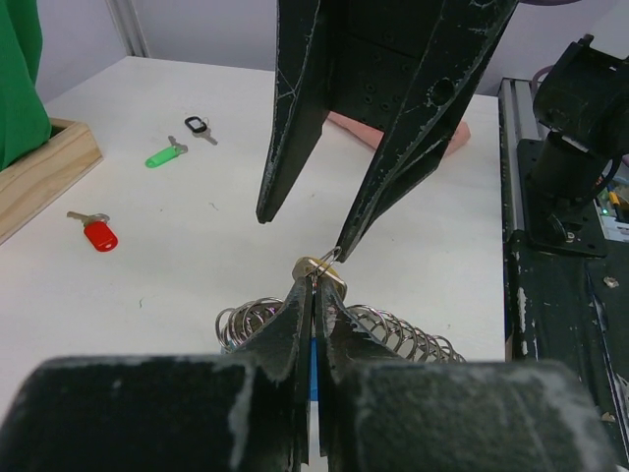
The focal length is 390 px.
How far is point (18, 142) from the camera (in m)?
0.390
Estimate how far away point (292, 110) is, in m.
0.156
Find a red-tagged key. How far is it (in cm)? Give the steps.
Position in the image: (101, 236)
Edge pixels: (85, 234), (107, 216)
Size in pixels = √((107 - 85)² + (234 - 216)²) = 28 px
Real size ≈ 3.0 cm
Depth = focal length · real size / size in pixels = 390 · 3.0 / 28 = 41.8 cm
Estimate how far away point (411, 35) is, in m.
0.152
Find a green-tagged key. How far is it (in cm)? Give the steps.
Position in the image: (175, 149)
Edge pixels: (147, 159), (179, 143)
Size in pixels = √((179 - 147)² + (159 - 143)²) = 36 px
Real size ≈ 4.7 cm
Depth = focal length · real size / size in pixels = 390 · 4.7 / 36 = 50.9 cm
